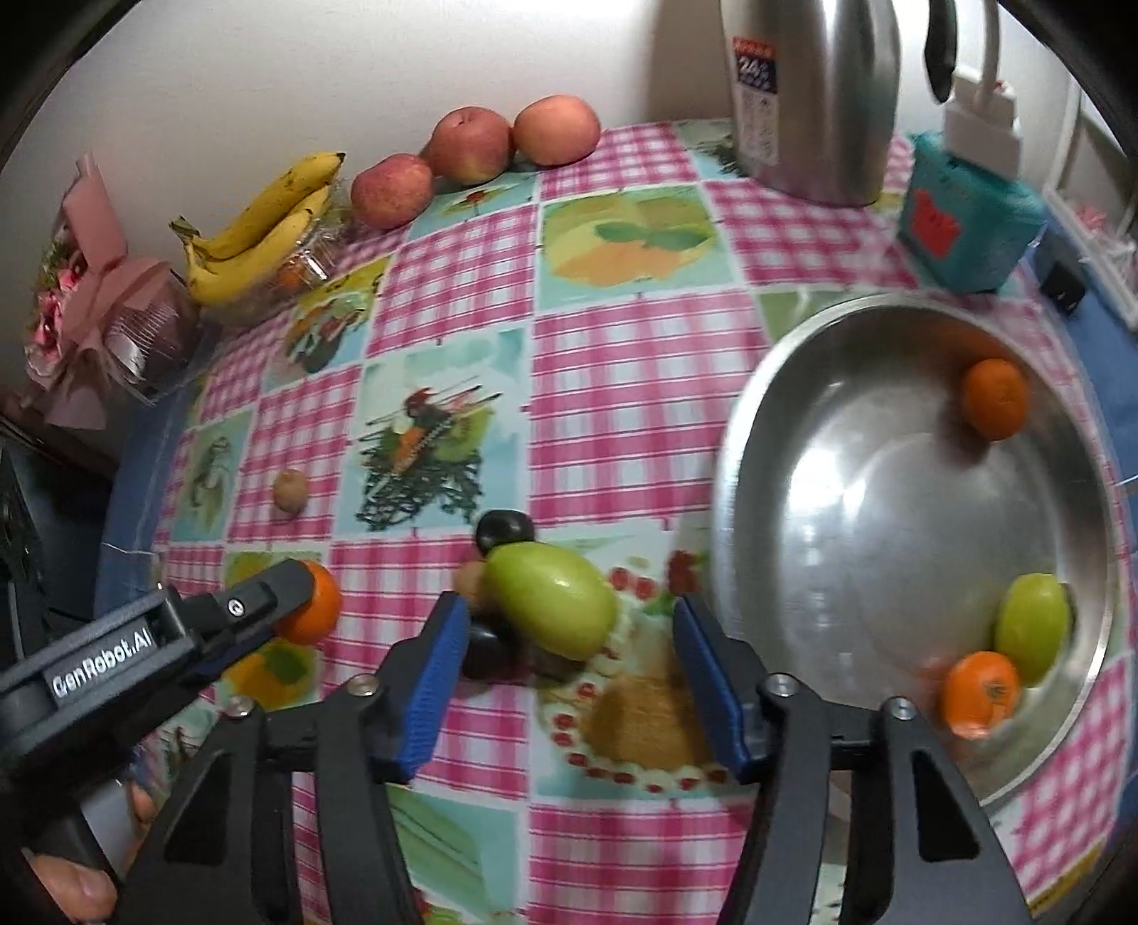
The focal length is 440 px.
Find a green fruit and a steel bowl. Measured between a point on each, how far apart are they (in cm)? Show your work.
Green fruit: pixel (547, 589), depth: about 14.6 cm
Steel bowl: pixel (871, 531), depth: about 15.4 cm
Gap across the image: about 13.8 cm
Depth gap = 15.4 - 14.6 = 0.8 cm
Distance = sqrt(gap across the image^2 + depth gap^2) = sqrt(13.8^2 + 0.8^2) = 13.8 cm
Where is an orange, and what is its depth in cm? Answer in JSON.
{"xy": [314, 621], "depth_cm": 14.6}
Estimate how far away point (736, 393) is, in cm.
19.1
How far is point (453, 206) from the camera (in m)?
0.317
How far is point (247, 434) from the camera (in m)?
0.287
